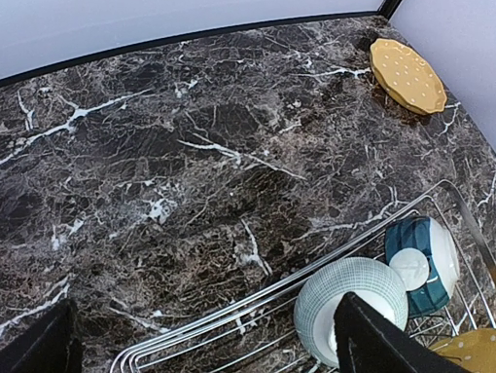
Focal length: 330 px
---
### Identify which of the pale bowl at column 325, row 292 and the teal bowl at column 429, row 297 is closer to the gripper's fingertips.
the pale bowl

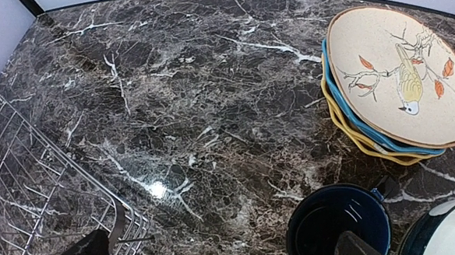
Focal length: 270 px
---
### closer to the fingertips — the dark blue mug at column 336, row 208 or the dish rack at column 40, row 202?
the dark blue mug

